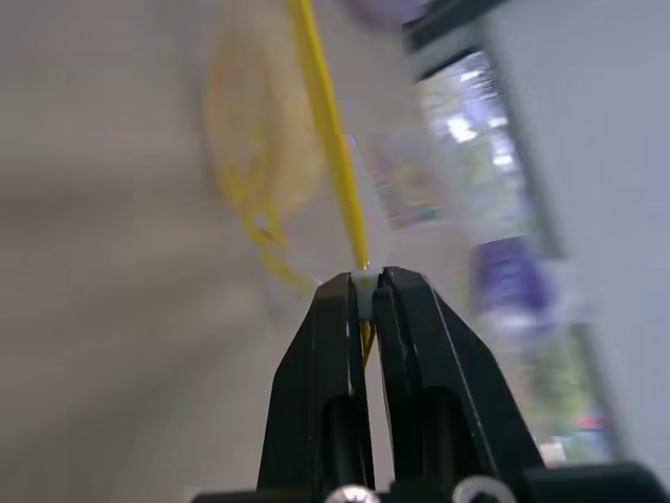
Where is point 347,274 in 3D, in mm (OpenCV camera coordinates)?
(4, 5, 97)

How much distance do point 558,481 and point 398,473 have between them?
2.6cm

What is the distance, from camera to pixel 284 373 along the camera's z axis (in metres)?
0.069

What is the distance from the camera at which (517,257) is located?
44.7 centimetres

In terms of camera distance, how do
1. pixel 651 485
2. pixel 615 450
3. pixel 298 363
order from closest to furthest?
pixel 651 485, pixel 298 363, pixel 615 450

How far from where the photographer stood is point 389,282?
0.284 ft

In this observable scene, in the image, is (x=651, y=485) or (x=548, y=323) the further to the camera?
(x=548, y=323)

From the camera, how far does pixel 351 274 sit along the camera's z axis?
3.82 inches

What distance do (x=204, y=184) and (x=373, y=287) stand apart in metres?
0.145

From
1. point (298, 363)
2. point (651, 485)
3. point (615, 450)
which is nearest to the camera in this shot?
point (651, 485)

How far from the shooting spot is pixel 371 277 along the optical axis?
93mm

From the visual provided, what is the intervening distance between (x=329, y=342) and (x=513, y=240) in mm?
443

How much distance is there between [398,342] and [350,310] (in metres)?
0.012

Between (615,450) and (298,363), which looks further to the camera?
(615,450)

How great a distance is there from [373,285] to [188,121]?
16.4 cm

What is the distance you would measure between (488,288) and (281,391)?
0.414 m

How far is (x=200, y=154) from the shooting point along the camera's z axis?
0.213 metres

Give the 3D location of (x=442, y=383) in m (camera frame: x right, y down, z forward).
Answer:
(0.017, 0.020, 0.061)

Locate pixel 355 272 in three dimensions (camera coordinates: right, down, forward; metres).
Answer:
(0.006, 0.005, 0.097)

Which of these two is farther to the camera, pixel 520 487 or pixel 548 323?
pixel 548 323

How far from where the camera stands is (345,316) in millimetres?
76

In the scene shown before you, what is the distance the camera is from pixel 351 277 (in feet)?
0.312

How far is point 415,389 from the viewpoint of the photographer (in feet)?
0.211
